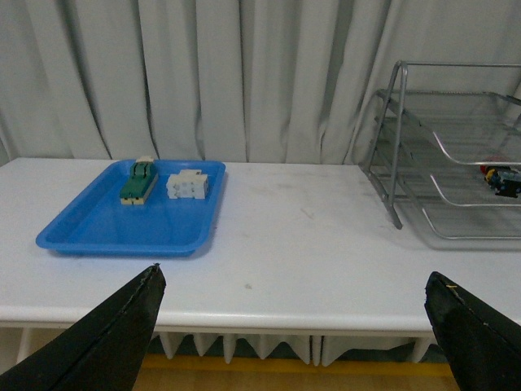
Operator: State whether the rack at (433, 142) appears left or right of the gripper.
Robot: right
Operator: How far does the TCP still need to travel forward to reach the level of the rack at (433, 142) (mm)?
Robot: 366mm
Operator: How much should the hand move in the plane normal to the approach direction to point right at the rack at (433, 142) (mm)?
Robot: right: 241mm, down: 90mm
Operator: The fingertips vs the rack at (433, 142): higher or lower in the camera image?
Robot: lower
